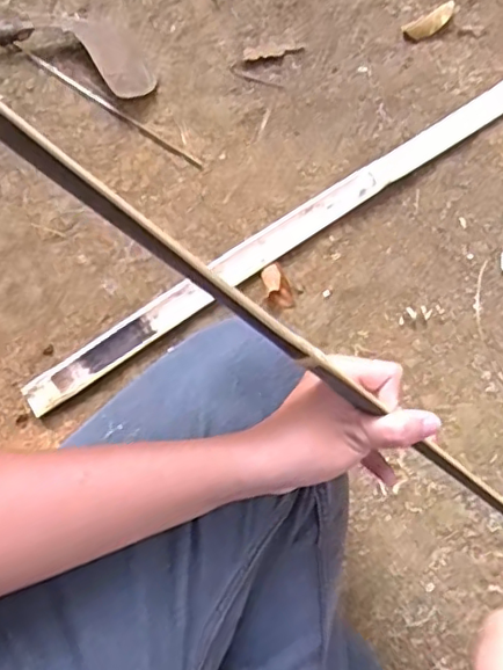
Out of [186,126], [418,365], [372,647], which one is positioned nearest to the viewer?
[372,647]

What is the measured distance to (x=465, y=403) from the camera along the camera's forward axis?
2.433ft

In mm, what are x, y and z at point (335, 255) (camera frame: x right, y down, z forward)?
(102, -96, 824)

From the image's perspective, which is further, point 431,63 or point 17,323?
point 431,63

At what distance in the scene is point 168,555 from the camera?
453 mm

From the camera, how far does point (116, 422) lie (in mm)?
497

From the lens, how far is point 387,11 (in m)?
0.998

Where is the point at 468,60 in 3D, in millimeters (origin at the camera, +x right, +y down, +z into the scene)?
(308, -387, 971)

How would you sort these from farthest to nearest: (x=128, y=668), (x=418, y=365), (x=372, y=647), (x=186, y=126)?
(x=186, y=126), (x=418, y=365), (x=372, y=647), (x=128, y=668)

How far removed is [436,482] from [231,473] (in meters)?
0.349

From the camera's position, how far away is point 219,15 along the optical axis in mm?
982

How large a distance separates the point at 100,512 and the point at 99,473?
2.3 cm

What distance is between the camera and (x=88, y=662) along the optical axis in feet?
1.377

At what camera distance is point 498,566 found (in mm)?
668

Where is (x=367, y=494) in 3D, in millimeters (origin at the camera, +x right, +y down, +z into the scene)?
(121, 167, 700)

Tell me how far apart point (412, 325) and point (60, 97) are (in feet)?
1.841

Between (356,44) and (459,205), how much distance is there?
0.297 meters

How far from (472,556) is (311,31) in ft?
2.437

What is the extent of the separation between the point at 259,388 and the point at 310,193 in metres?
0.428

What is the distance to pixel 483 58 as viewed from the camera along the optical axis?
0.974 meters

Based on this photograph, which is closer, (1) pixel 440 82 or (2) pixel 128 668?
(2) pixel 128 668

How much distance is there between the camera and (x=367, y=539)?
0.677 m

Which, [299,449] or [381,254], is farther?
[381,254]
